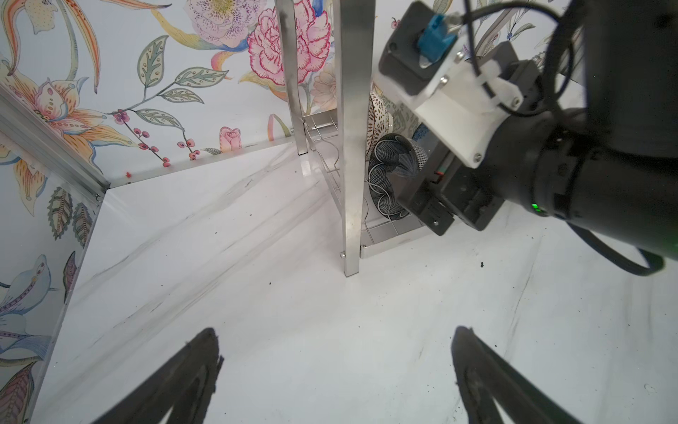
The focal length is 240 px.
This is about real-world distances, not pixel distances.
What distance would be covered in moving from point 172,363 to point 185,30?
47.4cm

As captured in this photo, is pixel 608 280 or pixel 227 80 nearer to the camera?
pixel 608 280

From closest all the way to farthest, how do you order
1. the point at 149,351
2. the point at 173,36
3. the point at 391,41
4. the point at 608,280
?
the point at 391,41 → the point at 149,351 → the point at 608,280 → the point at 173,36

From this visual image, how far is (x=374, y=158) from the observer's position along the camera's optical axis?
376 mm

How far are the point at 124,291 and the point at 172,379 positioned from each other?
15.19 inches

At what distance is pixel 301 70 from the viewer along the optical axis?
1.577 ft

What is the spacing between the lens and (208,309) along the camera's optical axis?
12.85 inches

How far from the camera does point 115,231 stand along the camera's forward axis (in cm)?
40.5

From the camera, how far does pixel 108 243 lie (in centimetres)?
39.2

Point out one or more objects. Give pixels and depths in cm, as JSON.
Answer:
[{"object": "black-and-white netted bowl", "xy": [385, 161], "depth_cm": 37.5}]

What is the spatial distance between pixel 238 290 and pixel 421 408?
263 mm

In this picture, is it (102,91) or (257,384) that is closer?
(257,384)

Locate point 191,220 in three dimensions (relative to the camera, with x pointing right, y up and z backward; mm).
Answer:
(-251, -24, -413)

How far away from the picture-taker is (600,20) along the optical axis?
77 millimetres

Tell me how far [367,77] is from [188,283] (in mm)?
360

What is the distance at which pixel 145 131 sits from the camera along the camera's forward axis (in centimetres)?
46.1

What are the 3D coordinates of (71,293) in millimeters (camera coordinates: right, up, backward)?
(-387, -120, -347)

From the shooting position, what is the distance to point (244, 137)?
0.534 m
